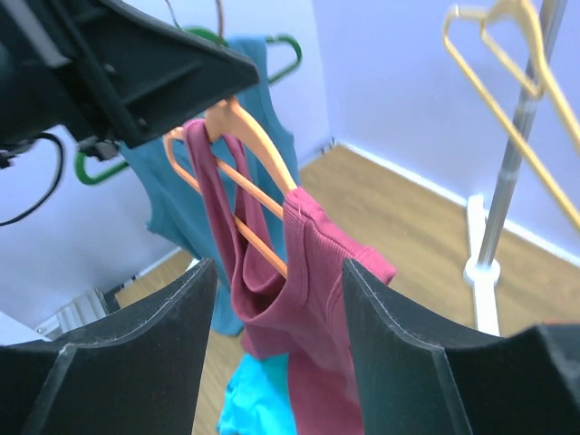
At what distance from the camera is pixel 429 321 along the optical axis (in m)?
0.082

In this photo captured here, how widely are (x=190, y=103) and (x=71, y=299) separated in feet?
2.552

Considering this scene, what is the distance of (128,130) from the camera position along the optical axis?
0.609 ft

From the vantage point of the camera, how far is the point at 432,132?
76.4 centimetres

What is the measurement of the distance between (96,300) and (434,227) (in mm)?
763

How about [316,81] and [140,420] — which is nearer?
[140,420]

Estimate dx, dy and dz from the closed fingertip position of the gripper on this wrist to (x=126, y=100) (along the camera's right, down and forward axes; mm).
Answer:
(-80, -82, 34)

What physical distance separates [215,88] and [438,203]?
0.705 m

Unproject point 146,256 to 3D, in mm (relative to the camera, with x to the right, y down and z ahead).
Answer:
(-354, 89, 859)

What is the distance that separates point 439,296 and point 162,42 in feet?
2.038

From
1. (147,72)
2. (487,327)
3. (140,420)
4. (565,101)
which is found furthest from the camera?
(487,327)

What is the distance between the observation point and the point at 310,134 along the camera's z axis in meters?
1.001

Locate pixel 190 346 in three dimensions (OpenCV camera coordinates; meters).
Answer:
(-0.031, 0.039, 0.109)

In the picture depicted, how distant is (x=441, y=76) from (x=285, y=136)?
322 millimetres

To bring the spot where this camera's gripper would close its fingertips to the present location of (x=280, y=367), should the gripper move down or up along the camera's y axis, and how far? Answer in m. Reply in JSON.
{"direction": "down", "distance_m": 0.226}

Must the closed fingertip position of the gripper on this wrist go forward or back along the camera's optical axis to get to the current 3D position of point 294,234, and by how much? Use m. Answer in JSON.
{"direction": "forward", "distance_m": 0.055}

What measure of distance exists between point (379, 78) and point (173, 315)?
81.1cm

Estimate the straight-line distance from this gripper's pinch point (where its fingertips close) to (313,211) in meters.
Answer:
0.056

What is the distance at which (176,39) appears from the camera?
0.614 ft

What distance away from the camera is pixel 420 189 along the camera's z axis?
84.2 cm

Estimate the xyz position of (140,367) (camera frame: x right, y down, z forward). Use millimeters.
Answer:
(-32, 31, 74)

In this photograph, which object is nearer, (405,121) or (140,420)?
(140,420)

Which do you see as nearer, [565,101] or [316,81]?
[565,101]

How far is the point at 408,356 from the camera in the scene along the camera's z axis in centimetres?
6.3

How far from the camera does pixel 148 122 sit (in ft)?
0.646

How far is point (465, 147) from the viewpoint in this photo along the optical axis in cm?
72.2

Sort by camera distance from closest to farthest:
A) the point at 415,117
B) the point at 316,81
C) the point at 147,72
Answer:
1. the point at 147,72
2. the point at 415,117
3. the point at 316,81
